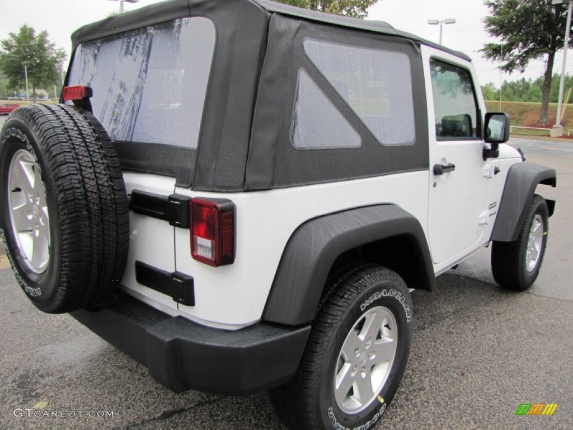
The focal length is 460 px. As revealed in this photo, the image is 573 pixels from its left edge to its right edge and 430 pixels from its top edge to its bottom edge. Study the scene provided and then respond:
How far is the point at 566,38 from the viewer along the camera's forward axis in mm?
23500

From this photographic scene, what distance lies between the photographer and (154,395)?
8.43 feet

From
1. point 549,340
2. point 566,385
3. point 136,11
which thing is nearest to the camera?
point 136,11

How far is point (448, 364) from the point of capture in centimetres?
290

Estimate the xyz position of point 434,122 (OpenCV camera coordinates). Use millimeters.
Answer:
(863, -537, 2691)

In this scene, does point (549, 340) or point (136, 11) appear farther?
point (549, 340)

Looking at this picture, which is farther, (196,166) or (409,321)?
(409,321)

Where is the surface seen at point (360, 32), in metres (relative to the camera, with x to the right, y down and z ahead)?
(0.35, -0.86, 2.18)

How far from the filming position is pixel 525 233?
3.74m

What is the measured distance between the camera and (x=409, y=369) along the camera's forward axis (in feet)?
9.28

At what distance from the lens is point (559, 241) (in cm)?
575

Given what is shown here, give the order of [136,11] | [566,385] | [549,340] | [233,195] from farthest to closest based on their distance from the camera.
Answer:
[549,340] → [566,385] → [136,11] → [233,195]

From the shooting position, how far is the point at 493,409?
2.46 metres

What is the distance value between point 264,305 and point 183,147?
71 centimetres

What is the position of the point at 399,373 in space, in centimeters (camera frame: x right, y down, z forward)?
(59, 82, 238)

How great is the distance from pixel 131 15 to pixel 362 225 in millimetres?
1451

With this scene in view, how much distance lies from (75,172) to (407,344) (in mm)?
1766

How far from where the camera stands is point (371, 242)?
2104mm

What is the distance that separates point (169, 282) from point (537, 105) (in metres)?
40.2

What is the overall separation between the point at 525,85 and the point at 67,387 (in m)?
61.8

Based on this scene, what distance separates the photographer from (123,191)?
6.18 ft

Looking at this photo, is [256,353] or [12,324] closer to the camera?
[256,353]

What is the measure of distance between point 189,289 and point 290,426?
0.77 meters
